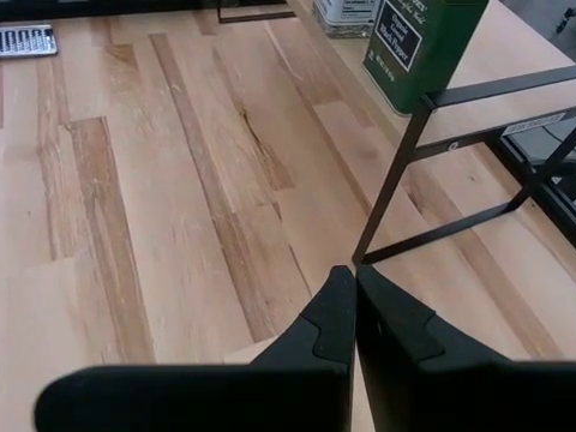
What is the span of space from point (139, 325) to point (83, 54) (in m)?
0.348

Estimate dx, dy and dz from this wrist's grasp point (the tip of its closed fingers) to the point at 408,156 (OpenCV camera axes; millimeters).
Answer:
(52, -54, 119)

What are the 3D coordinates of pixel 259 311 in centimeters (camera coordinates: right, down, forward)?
(-2.2, 7.6, 31.4)

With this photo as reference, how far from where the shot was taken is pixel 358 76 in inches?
10.28

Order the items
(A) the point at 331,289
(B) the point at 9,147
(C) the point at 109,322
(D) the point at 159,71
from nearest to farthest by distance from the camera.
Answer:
(A) the point at 331,289
(C) the point at 109,322
(B) the point at 9,147
(D) the point at 159,71

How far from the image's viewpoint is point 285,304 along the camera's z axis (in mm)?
319

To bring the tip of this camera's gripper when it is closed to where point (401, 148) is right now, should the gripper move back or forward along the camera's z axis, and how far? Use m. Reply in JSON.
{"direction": "forward", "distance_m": 0.122}

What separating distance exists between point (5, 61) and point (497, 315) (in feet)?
1.878

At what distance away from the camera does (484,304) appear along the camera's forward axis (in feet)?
1.095

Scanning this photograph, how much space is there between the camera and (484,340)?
31.5 centimetres

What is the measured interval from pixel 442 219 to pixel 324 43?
207mm

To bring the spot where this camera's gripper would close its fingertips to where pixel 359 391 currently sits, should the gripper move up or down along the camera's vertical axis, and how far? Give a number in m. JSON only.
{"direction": "down", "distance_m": 0.111}

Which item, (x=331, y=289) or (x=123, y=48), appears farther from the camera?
(x=123, y=48)

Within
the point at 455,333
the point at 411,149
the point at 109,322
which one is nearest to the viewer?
the point at 455,333

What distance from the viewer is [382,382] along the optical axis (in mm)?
76

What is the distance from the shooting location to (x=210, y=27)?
53.8 centimetres

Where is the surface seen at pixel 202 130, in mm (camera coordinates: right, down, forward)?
(-90, -91, 424)

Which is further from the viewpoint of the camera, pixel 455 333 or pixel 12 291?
pixel 12 291

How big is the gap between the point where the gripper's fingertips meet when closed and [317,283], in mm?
228

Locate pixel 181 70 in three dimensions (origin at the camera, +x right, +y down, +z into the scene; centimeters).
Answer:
(-12.5, -17.4, 47.8)

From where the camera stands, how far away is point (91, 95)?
17.23 inches

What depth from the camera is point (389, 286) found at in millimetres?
88

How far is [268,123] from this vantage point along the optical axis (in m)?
0.440

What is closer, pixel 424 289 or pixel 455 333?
pixel 455 333

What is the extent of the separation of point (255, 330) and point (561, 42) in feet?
9.430

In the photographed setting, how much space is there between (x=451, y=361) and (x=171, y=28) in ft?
1.868

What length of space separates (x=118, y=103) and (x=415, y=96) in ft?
1.092
